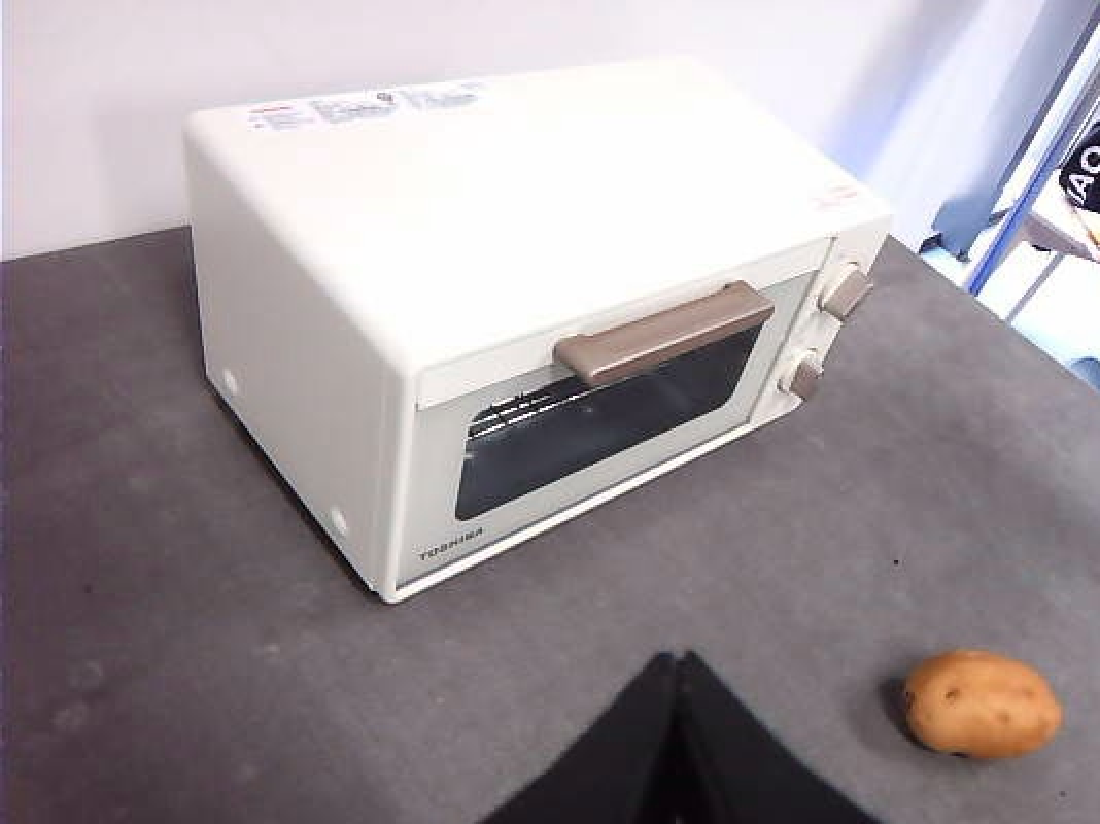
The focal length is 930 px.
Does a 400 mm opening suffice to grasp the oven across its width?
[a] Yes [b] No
[a] Yes

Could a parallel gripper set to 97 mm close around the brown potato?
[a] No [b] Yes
[b] Yes

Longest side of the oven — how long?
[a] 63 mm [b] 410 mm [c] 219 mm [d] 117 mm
[b] 410 mm

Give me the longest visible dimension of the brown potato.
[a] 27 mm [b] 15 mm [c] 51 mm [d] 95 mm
[d] 95 mm

